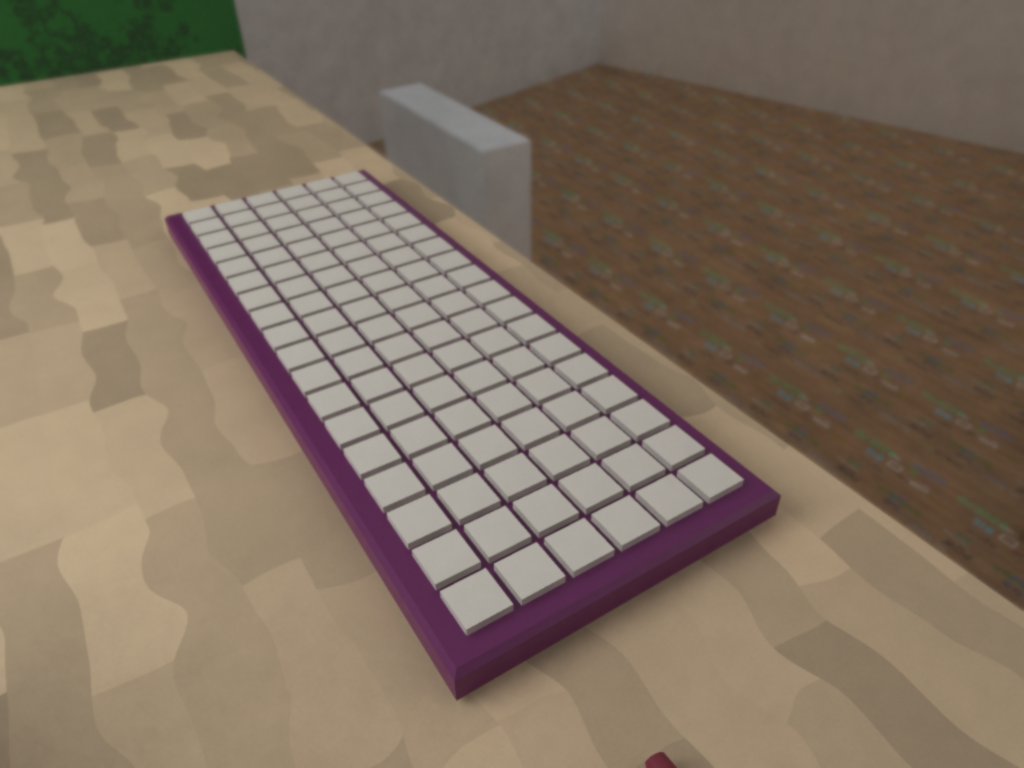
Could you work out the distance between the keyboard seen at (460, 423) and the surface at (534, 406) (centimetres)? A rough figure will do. About 3 cm
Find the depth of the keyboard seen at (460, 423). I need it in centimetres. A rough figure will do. About 29 cm
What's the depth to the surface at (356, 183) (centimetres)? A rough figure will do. About 48 cm
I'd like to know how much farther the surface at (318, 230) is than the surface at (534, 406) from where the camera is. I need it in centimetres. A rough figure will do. About 12 cm
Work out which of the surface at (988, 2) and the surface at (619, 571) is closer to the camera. The surface at (619, 571)
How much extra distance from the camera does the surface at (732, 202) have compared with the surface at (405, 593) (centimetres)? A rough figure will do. About 223 cm
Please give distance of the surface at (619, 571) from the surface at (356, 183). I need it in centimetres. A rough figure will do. About 33 cm
